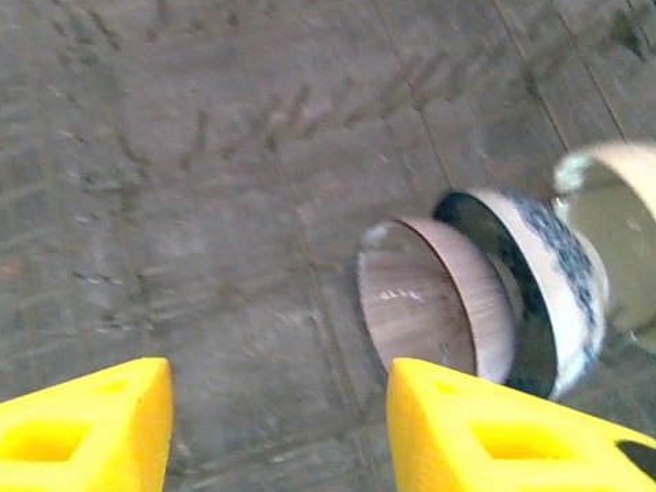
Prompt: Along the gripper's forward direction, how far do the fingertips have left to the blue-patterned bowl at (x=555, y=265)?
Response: Around 12.8 cm

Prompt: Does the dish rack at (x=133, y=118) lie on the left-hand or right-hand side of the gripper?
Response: Left

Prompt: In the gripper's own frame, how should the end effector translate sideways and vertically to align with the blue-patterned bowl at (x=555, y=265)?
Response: Right 12.2 cm and down 6.4 cm

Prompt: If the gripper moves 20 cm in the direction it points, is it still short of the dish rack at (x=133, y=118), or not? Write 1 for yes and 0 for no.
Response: 1

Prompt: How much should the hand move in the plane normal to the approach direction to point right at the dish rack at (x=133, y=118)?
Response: Left 11.2 cm and down 6.1 cm

